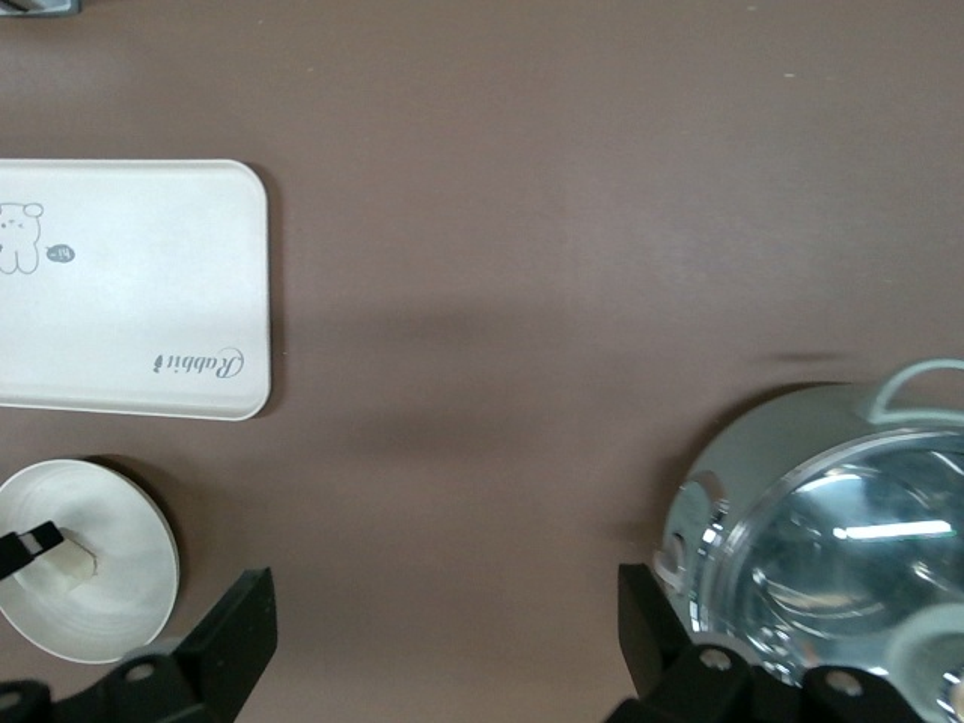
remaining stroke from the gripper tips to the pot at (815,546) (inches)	9.3
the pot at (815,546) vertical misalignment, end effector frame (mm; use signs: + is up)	-98
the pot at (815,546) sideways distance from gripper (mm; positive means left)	-248
